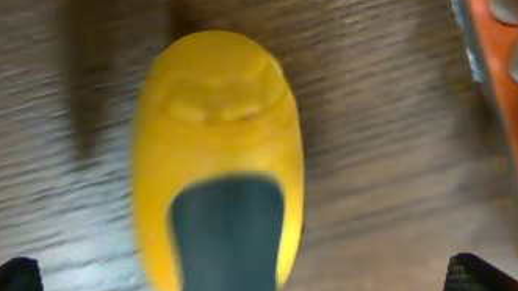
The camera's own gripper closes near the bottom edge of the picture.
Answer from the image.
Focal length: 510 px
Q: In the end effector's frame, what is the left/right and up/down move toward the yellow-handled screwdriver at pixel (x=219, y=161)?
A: 3 mm left and 32 mm up, then it's aligned.
